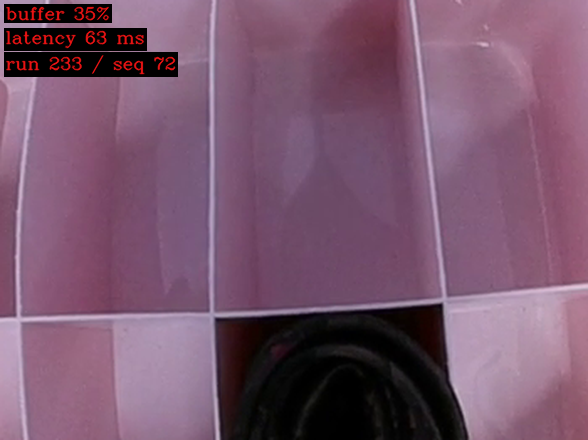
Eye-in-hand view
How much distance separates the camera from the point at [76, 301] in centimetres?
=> 18.4cm
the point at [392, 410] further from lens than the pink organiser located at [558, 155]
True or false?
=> false
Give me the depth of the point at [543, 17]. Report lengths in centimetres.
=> 19.0cm
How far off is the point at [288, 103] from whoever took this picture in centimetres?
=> 22.2cm
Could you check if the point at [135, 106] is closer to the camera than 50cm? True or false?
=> true
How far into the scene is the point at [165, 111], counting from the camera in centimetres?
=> 22.7cm
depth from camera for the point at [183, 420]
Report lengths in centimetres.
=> 20.1cm
